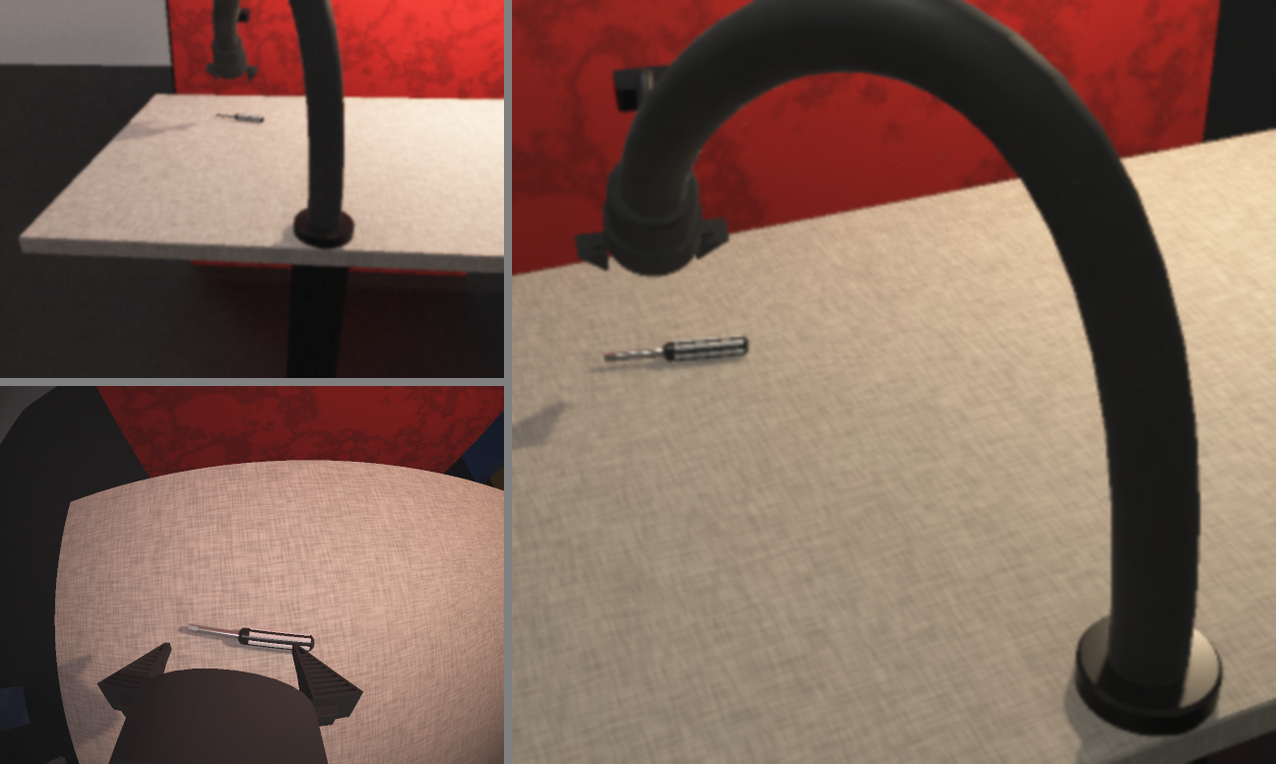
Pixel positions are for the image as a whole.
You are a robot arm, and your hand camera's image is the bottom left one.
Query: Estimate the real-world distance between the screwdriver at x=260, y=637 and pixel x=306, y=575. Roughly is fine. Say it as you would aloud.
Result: eight centimetres
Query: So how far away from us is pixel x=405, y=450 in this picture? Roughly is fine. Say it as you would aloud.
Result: fifty-eight centimetres
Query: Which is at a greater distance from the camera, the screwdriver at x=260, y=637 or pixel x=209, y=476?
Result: pixel x=209, y=476
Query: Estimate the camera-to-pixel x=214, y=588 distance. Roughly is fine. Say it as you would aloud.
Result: twenty-four centimetres
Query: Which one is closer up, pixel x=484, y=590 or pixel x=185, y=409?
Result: pixel x=484, y=590
